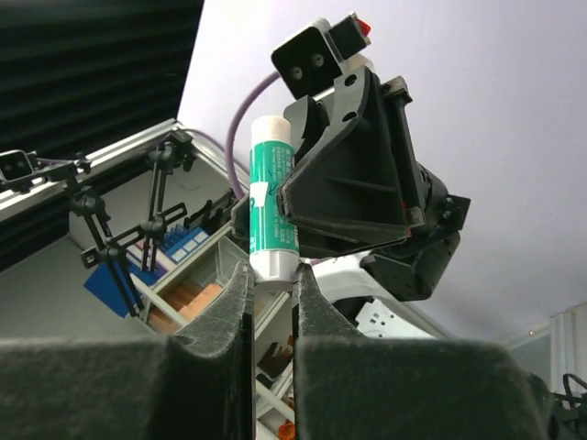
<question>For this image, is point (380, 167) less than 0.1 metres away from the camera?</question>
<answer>No</answer>
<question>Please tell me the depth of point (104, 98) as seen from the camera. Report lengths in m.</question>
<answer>2.84 metres</answer>
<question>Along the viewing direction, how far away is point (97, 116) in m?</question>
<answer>2.92 metres</answer>
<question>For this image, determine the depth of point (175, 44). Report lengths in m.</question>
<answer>2.97 metres</answer>
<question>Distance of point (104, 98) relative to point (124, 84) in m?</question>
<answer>0.20 metres</answer>
